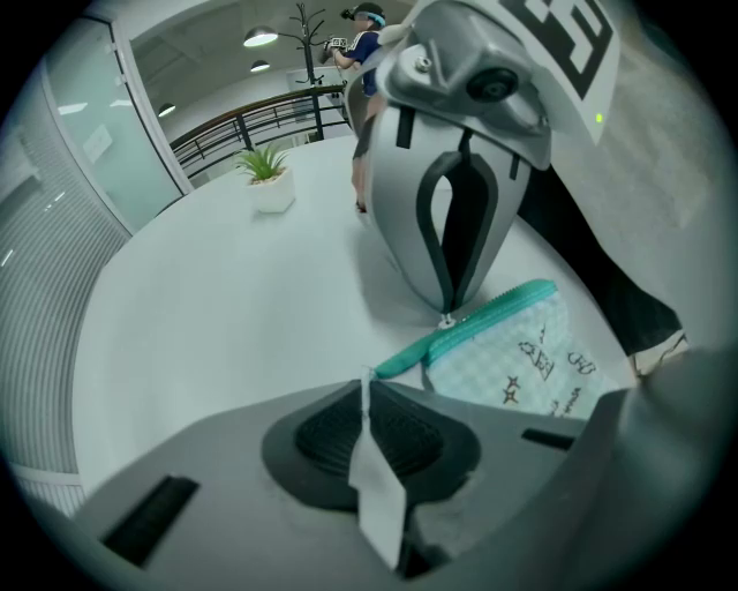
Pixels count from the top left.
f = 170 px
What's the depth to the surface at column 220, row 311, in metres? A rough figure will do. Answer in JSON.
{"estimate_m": 0.13}
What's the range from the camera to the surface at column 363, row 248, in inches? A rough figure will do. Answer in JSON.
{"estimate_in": 6}
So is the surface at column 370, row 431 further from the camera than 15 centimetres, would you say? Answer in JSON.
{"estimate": false}
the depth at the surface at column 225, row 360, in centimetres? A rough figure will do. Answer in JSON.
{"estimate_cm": 11}
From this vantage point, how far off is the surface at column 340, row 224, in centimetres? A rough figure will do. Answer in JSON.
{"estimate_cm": 18}
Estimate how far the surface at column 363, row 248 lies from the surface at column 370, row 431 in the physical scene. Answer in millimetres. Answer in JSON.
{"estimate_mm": 146}
